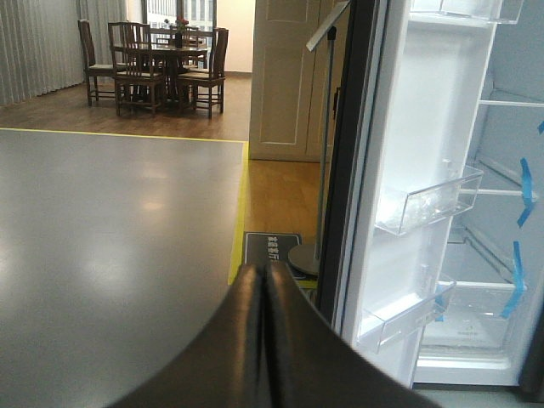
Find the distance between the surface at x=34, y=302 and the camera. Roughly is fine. The camera is separated from the surface at x=34, y=302 by 1.6m.
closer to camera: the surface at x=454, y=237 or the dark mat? Between the surface at x=454, y=237 and the dark mat, the one more in the foreground is the surface at x=454, y=237.
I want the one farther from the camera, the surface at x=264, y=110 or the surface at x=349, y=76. Of the surface at x=264, y=110 and the surface at x=349, y=76, the one sitting further away is the surface at x=264, y=110.
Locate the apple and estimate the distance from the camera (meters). This photo doesn't show any apple.
